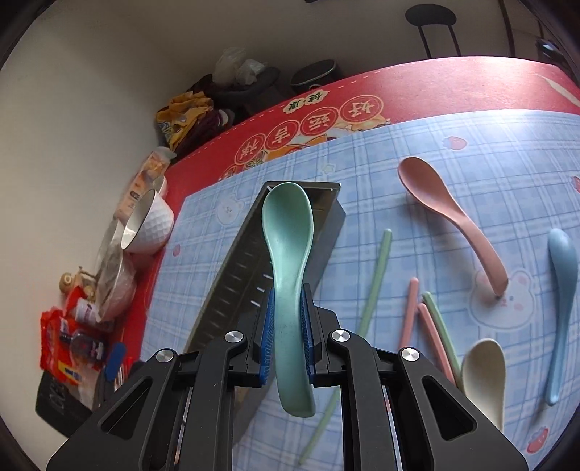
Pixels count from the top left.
Operator: Pixel 335,106 is how far from the camera? Roughly is fine.
Robot: about 322 mm
Operator: Pixel 346,217 is how far from the camera? Roughly is fine.
Robot: about 218 mm
Operator: Pixel 260,394 is how far from the camera? Roughly is fine.
Robot: about 165 mm
Operator: Pixel 377,159 is how far from the camera? Roughly is fine.
Robot: about 228 mm
